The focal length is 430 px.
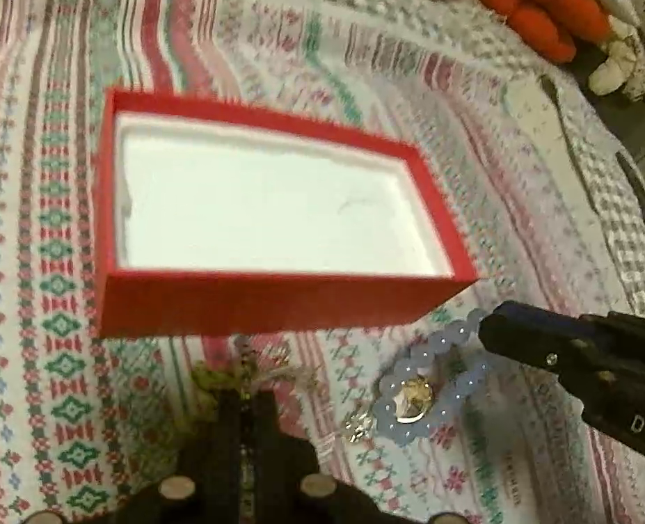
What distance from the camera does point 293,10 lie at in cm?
34.4

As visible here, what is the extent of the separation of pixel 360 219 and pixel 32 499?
199 millimetres

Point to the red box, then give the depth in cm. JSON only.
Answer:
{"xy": [263, 207], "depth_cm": 19.0}

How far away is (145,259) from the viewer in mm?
147

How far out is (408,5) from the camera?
49.6 cm

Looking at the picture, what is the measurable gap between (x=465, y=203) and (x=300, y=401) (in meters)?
0.235

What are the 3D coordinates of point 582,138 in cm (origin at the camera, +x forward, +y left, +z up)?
(57.6, -42.4, 20.0)

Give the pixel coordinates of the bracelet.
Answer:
(409, 395)

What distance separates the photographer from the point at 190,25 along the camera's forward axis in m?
0.306

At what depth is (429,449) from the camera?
0.219 metres

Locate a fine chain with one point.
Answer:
[243, 367]

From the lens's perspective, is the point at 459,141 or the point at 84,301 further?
the point at 459,141

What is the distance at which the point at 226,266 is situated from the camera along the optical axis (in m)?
0.162

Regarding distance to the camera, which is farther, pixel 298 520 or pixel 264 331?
pixel 264 331

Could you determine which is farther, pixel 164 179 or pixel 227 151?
pixel 227 151

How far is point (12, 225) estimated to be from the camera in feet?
0.505

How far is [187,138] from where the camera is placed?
0.605 feet

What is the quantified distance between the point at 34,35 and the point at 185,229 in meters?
0.215

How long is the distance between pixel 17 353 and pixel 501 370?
28.7 centimetres

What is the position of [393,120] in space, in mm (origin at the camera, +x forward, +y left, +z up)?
(354, -64, 121)
